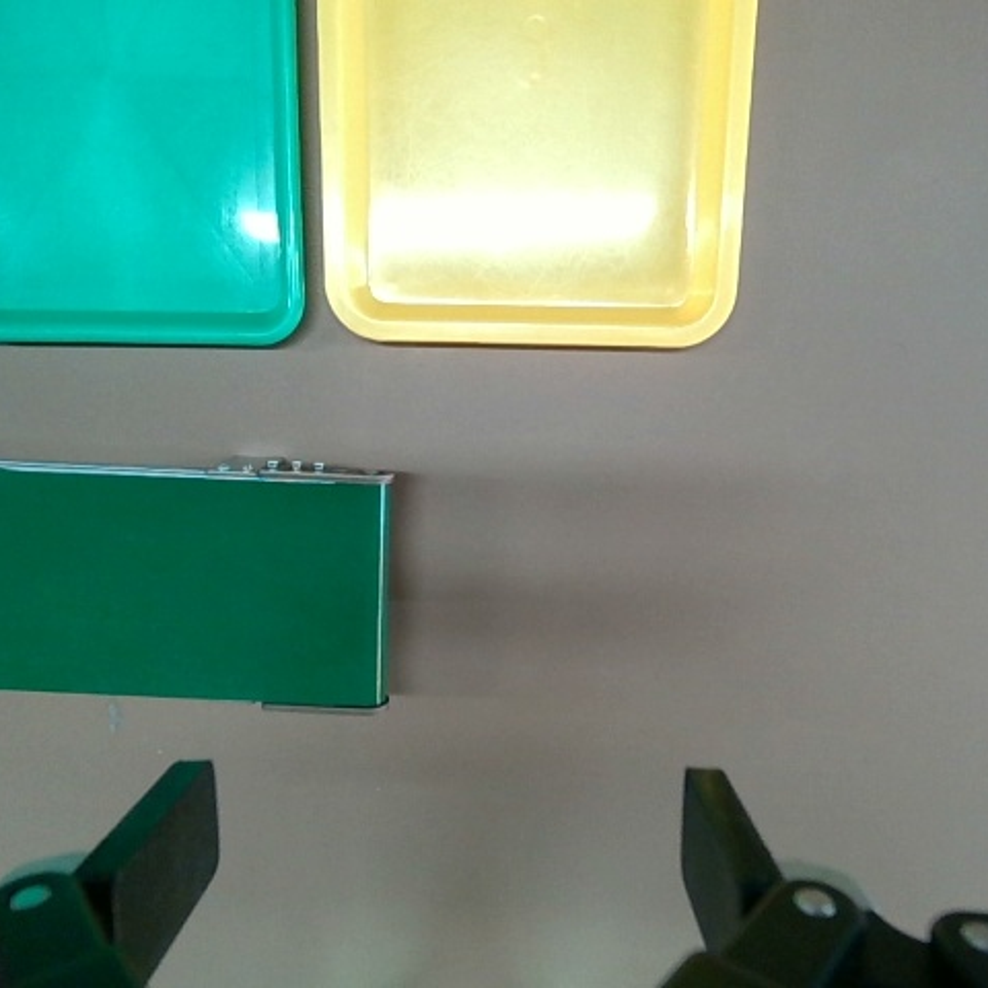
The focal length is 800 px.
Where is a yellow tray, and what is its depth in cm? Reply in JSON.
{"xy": [534, 159], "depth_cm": 51.6}
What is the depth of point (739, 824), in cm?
12.5
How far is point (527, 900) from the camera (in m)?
0.625
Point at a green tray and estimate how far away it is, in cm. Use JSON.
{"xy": [99, 149], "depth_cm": 51.6}
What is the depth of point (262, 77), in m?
0.506
